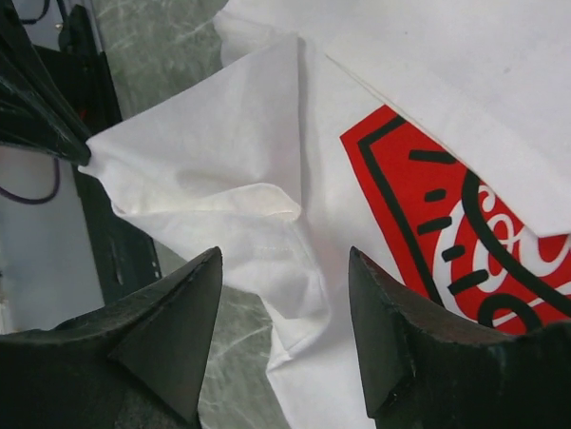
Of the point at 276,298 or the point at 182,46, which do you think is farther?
the point at 182,46

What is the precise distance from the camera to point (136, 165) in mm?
214

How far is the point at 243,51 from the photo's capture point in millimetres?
273

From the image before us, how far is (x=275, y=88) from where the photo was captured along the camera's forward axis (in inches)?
9.47

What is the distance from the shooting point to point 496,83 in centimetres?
18.1

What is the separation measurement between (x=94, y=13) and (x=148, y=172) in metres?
0.366

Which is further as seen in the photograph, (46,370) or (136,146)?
(136,146)

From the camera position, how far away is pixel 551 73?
16.5 centimetres

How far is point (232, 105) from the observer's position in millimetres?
231

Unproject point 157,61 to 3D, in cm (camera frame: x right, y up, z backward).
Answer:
(-12.9, 15.4, -37.7)

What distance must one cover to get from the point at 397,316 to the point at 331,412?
0.199m

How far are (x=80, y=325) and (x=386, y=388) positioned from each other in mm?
67

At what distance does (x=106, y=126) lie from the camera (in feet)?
1.406

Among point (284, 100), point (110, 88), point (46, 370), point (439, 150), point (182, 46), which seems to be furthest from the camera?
point (110, 88)

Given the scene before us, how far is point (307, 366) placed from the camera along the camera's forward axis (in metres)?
0.261

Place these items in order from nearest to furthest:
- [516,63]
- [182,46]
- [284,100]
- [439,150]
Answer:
[516,63]
[439,150]
[284,100]
[182,46]

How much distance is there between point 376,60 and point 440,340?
198 millimetres

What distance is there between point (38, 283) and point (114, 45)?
1.322ft

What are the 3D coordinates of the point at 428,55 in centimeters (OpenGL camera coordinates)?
(7.9, 8.7, -20.2)

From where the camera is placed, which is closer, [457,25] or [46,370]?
[46,370]

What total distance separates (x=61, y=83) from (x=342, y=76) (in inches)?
13.67

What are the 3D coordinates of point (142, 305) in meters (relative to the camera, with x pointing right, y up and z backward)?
(-0.034, -0.022, -0.089)

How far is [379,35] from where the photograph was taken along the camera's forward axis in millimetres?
220
